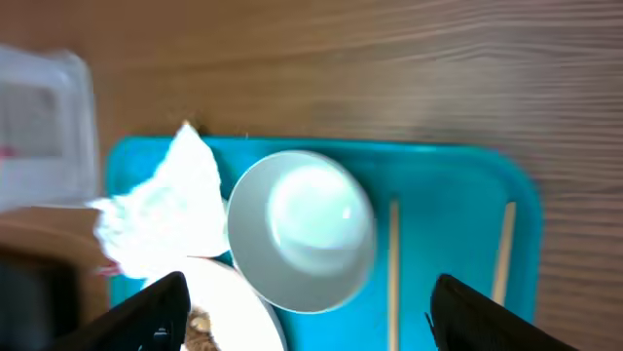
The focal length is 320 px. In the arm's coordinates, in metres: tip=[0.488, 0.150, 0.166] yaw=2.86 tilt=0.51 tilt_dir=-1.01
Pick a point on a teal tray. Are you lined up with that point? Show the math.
Teal tray: pixel (455, 183)
Going straight down, the gripper lands at: (390, 199)
Offset right in the picture ≈ 0.045 m
Offset up in the picture ≈ 0.014 m
Picture right, in the arm's axes = (cos(yaw), sin(yaw)) = (cos(2.86), sin(2.86)) = (-0.961, 0.278)
Picture up, in the arm's axes = (-sin(yaw), cos(yaw)) = (-0.278, -0.961)
Move = offset right × picture right + offset up × picture up = 0.045 × (-0.961, 0.278) + 0.014 × (-0.278, -0.961) = (-0.047, -0.001) m
New position = tip + move = (0.488, 0.150) + (-0.047, -0.001) = (0.441, 0.149) m
Length of the move = √((-0.047)² + (-0.001)²) = 0.047 m
Lined up (within 0.02 m)? 0.047 ≥ 0.02, so no
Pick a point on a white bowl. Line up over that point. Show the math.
White bowl: pixel (299, 214)
Going straight down, the gripper lands at: (390, 199)
Offset right in the picture ≈ -0.078 m
Offset up in the picture ≈ -0.018 m
Picture right, in the arm's axes = (cos(yaw), sin(yaw)) = (cos(2.86), sin(2.86)) = (-0.961, 0.278)
Picture up, in the arm's axes = (-sin(yaw), cos(yaw)) = (-0.278, -0.961)
Move = offset right × picture right + offset up × picture up = -0.078 × (-0.961, 0.278) + (-0.018) × (-0.278, -0.961) = (0.080, -0.004) m
New position = tip + move = (0.488, 0.150) + (0.080, -0.004) = (0.568, 0.146) m
Length of the move = √(0.080² + (-0.004)²) = 0.080 m
Lined up before the move (within 0.02 m)? 0.080 ≥ 0.02, so no
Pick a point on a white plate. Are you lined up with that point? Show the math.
White plate: pixel (247, 331)
Going straight down, the gripper lands at: (390, 199)
Offset right in the picture ≈ -0.129 m
Offset up in the picture ≈ -0.136 m
Picture right, in the arm's axes = (cos(yaw), sin(yaw)) = (cos(2.86), sin(2.86)) = (-0.961, 0.278)
Picture up, in the arm's axes = (-sin(yaw), cos(yaw)) = (-0.278, -0.961)
Move = offset right × picture right + offset up × picture up = -0.129 × (-0.961, 0.278) + (-0.136) × (-0.278, -0.961) = (0.162, 0.095) m
New position = tip + move = (0.488, 0.150) + (0.162, 0.095) = (0.650, 0.245) m
Length of the move = √(0.162² + 0.095²) = 0.188 m
Lined up (within 0.02 m)? 0.188 ≥ 0.02, so no
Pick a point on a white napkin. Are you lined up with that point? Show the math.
White napkin: pixel (161, 223)
Going straight down, the gripper lands at: (390, 199)
Offset right in the picture ≈ -0.227 m
Offset up in the picture ≈ -0.040 m
Picture right, in the arm's axes = (cos(yaw), sin(yaw)) = (cos(2.86), sin(2.86)) = (-0.961, 0.278)
Picture up, in the arm's axes = (-sin(yaw), cos(yaw)) = (-0.278, -0.961)
Move = offset right × picture right + offset up × picture up = -0.227 × (-0.961, 0.278) + (-0.040) × (-0.278, -0.961) = (0.229, -0.025) m
New position = tip + move = (0.488, 0.150) + (0.229, -0.025) = (0.717, 0.125) m
Length of the move = √(0.229² + (-0.025)²) = 0.230 m
Lined up (within 0.02 m)? 0.230 ≥ 0.02, so no
